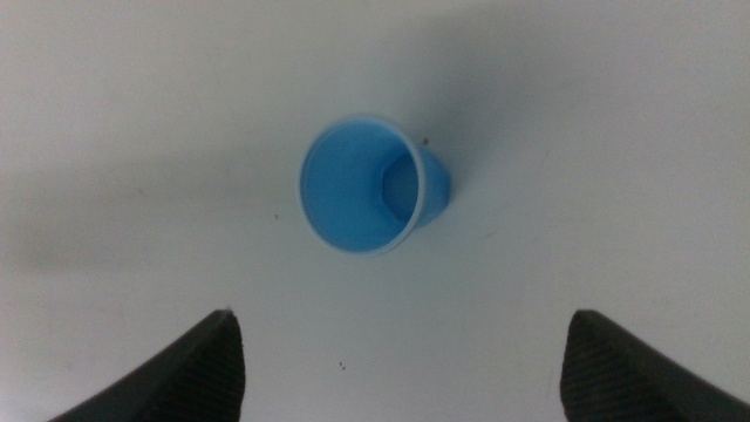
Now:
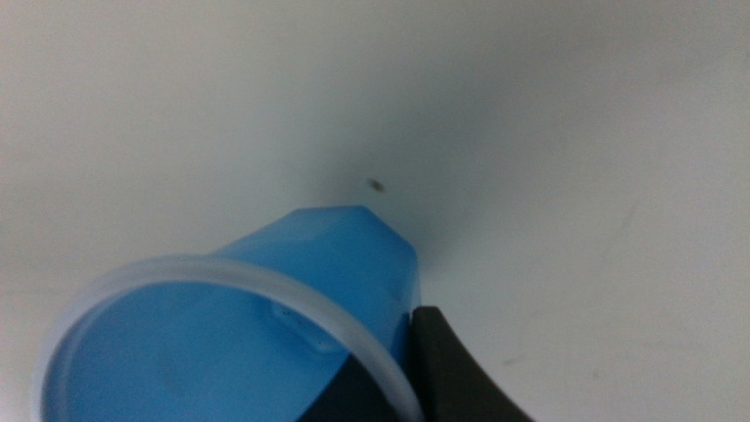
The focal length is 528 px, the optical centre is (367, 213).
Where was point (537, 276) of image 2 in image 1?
[510, 186]
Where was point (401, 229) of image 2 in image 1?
[440, 162]
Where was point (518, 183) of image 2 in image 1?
[501, 136]
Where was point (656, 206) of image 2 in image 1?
[571, 147]
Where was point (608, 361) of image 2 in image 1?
[548, 234]
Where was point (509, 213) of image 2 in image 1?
[496, 152]
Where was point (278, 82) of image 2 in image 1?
[385, 87]
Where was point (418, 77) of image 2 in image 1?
[454, 84]
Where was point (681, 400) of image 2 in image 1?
[588, 257]
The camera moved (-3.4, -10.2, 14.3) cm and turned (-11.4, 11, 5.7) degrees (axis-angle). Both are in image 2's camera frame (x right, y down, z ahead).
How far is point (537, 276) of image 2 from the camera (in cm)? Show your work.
In image 1: (510, 186)
Lens distortion: small
Without the rotation = (510, 186) rotated by (11.4, -11, -5.7) degrees = (399, 71)
Parallax in y = 71 - 276 = -205 px
Pixels from centre = 71 - 213 = -142 px
Depth = (focal length * move down - pixels from centre * move ahead) / parallax = (528 * (-10.2) - (-142) * 14.3) / (-205) = (-5385.6 - (-2030.6)) / (-205) = -3355 / (-205) = 16.4 cm
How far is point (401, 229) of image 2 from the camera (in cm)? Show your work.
In image 1: (440, 162)
Lens distortion: small
Without the rotation = (440, 162) rotated by (11.4, -11, -5.7) degrees = (328, 51)
Parallax in y = 51 - 229 = -178 px
Pixels from centre = 51 - 213 = -162 px
Depth = (focal length * move down - pixels from centre * move ahead) / parallax = (528 * (-10.2) - (-162) * 14.3) / (-178) = (-5385.6 - (-2316.6)) / (-178) = -3069 / (-178) = 17.2 cm
